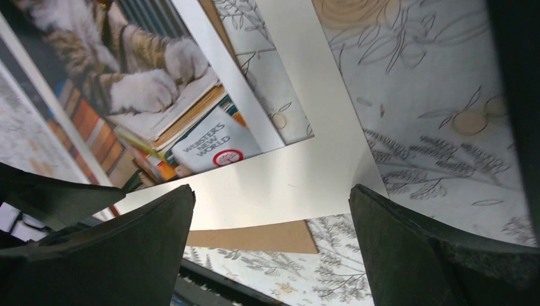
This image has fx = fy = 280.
How far forward of the tool tip is the cat, along the tool axis?
97mm.
does the gripper need to shift left to line up with the cat
Yes or no?
Yes.
